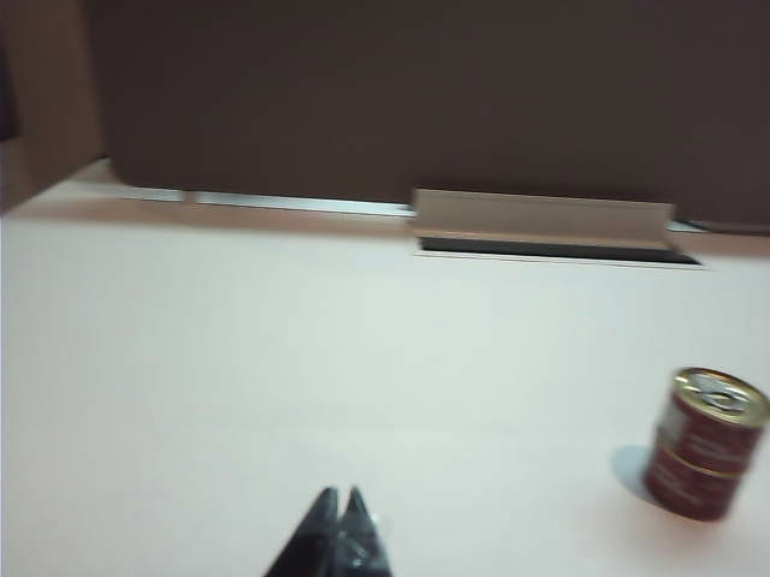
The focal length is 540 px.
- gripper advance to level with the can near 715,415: 0.166 m
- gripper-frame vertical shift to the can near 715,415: 0.125 m down
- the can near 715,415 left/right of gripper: right
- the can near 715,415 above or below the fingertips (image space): above
